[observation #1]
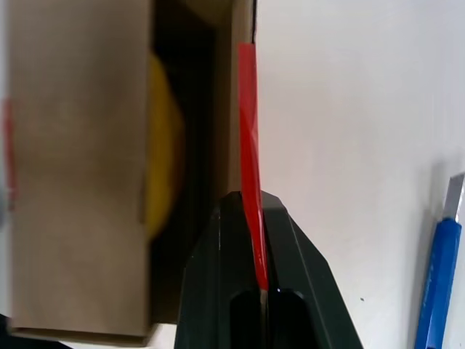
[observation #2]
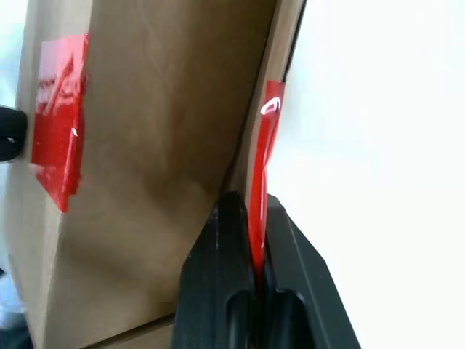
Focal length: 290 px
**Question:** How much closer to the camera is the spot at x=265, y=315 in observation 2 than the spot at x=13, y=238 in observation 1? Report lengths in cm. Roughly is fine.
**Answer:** 3 cm

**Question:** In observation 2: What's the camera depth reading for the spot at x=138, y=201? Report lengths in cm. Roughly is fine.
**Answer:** 9 cm

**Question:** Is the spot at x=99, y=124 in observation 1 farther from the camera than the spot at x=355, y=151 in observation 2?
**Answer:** no

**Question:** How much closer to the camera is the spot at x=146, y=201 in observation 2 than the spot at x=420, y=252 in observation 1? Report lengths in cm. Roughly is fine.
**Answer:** 10 cm

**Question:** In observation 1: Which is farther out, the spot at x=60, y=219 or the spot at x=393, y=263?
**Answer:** the spot at x=393, y=263

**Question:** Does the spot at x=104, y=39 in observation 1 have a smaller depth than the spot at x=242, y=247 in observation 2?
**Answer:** no

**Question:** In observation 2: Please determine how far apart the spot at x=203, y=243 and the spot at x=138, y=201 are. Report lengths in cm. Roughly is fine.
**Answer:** 3 cm

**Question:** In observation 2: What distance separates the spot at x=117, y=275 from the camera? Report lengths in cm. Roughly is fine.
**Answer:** 9 cm

